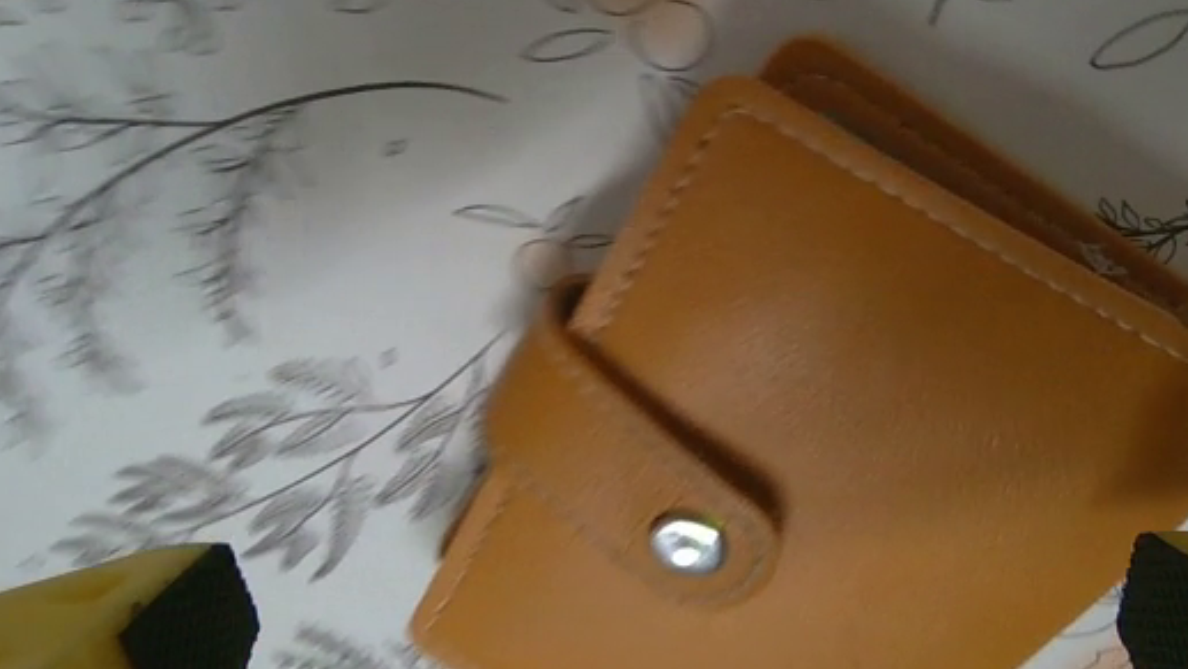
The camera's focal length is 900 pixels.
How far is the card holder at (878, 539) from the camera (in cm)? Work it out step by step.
True size ≈ 7.8 cm
Edges: (551, 295), (1056, 634)
Apparent size = √((1056 - 551)² + (634 - 295)²) = 608 px
Depth = focal length · true size / apparent size = 900 · 7.8 / 608 = 11.5 cm
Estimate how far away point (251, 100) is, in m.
0.123
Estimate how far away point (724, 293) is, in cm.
10.1
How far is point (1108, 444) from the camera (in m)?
0.101
